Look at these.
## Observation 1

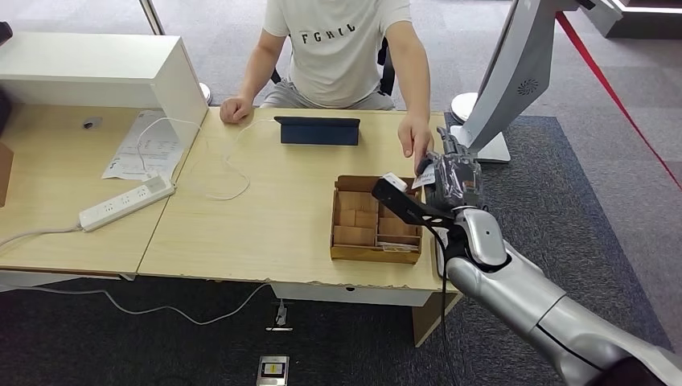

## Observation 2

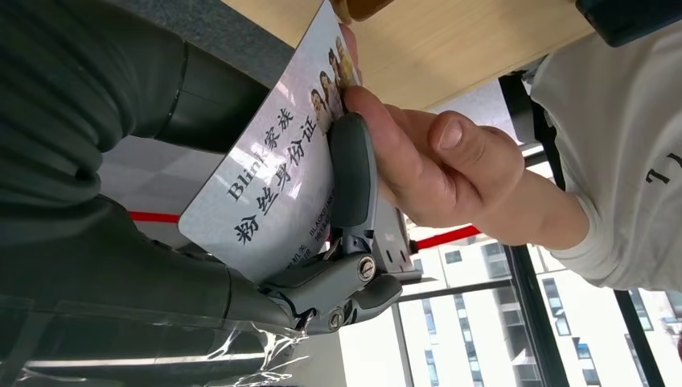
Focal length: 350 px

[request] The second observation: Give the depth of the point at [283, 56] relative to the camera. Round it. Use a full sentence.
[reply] Judging by eye, the point at [283, 56] is 158 cm from the camera.
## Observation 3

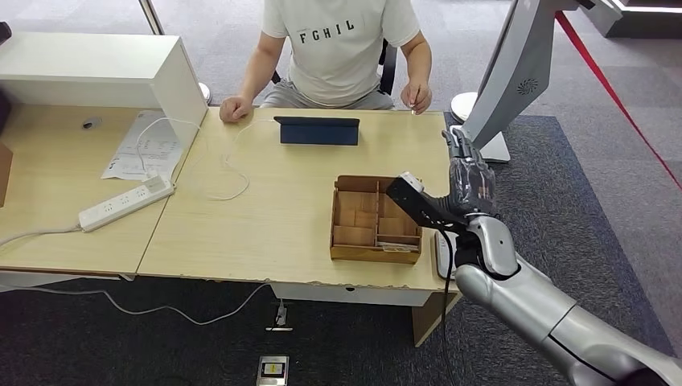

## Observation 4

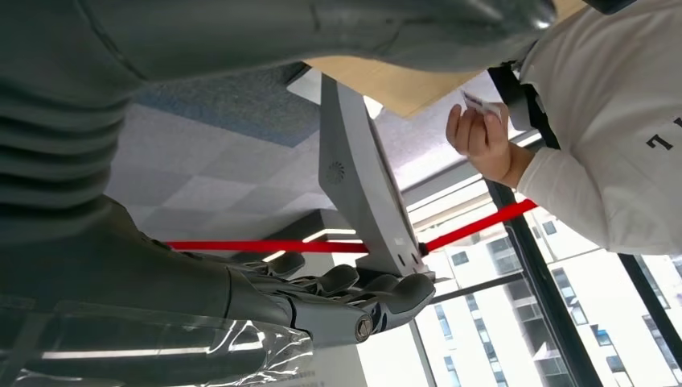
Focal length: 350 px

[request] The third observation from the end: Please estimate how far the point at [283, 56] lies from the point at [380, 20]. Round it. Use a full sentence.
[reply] The 3D distance between the point at [283, 56] and the point at [380, 20] comes to 129 cm.
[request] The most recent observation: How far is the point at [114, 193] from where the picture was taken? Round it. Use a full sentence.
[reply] The camera depth at the point at [114, 193] is 215 cm.
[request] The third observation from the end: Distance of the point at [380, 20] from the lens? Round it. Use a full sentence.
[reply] The z-distance from the camera to the point at [380, 20] is 41 cm.
